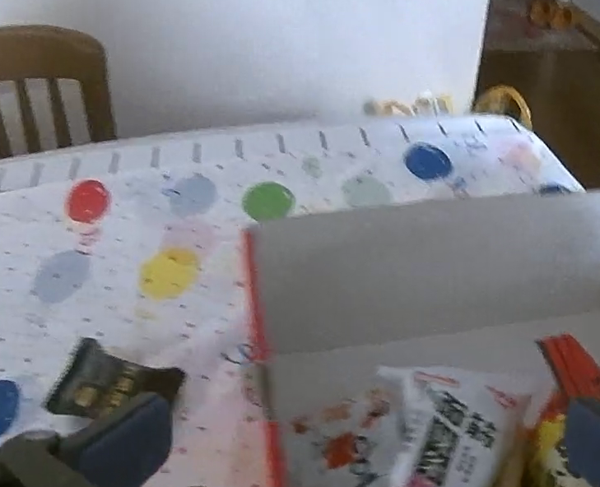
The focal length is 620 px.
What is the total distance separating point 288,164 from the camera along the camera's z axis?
52.3cm

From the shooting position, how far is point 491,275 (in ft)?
1.18

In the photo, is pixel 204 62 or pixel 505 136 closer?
pixel 505 136

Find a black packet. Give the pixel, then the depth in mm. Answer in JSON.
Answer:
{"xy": [109, 379], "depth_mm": 341}

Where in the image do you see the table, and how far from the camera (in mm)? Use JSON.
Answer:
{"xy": [220, 182], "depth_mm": 512}

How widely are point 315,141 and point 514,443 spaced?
0.37 metres

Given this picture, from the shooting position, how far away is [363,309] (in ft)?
1.20

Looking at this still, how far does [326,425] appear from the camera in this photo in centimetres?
29.8

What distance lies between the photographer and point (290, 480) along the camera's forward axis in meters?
0.29

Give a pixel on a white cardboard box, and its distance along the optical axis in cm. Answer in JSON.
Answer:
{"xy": [467, 256], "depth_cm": 34.7}

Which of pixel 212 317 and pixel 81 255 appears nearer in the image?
pixel 212 317

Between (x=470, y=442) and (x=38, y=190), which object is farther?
(x=38, y=190)

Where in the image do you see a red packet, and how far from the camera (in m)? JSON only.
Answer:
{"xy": [582, 371], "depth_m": 0.241}

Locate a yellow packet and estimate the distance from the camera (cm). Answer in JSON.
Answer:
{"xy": [557, 486], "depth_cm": 22.4}

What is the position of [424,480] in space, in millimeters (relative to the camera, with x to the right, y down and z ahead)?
(44, 87, 209)

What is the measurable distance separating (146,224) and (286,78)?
84.0cm

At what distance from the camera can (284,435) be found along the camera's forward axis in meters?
0.31

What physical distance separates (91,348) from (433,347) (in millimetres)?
216

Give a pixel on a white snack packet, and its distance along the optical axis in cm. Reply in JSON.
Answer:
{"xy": [434, 437], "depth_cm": 22.5}

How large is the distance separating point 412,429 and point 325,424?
0.08 meters

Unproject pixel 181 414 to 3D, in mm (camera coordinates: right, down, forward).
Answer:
(-72, 101, 352)

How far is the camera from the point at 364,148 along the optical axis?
0.55 meters

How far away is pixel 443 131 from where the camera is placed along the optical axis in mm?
564
